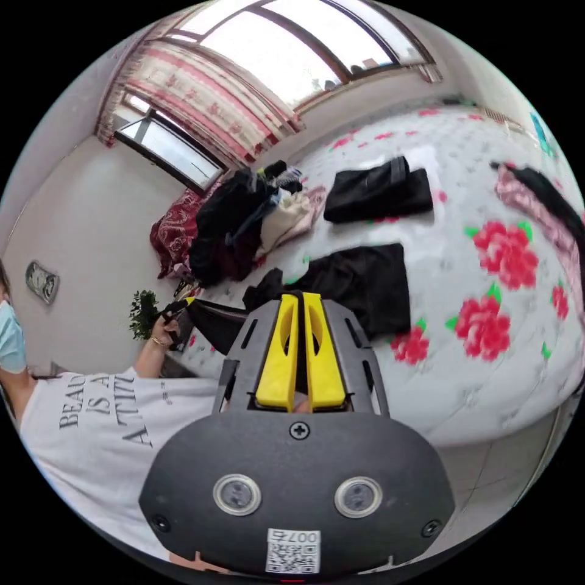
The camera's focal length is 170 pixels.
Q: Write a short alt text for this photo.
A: A fisheye view past a gripper with yellow jaws shows clothes laid out on a bed with a floral cover.
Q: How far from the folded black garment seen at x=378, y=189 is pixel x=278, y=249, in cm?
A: ~55.7 cm
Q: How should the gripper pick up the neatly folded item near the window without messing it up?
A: Grip all of its layers together at a folded edge, then lift it slowly and keep it level.
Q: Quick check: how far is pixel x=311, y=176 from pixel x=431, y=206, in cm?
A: ~99.7 cm
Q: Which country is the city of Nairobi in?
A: Kenya
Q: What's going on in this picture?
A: Someone in a white printed T-shirt and a blue face mask is beside a bed with dark clothes on it, holding a tool with a yellow tip, in a room with a window and patterned curtains.
